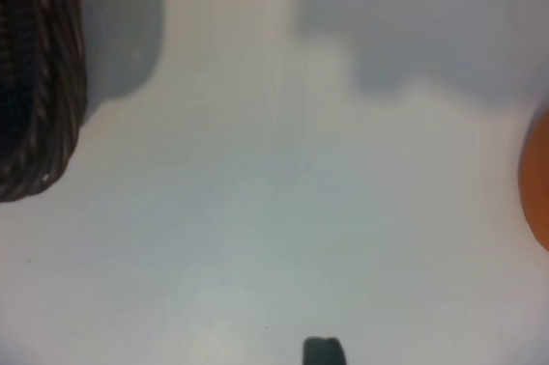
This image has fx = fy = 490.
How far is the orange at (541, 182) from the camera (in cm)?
21.7
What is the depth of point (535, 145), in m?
0.22
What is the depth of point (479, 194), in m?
0.22
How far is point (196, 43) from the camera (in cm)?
22.7
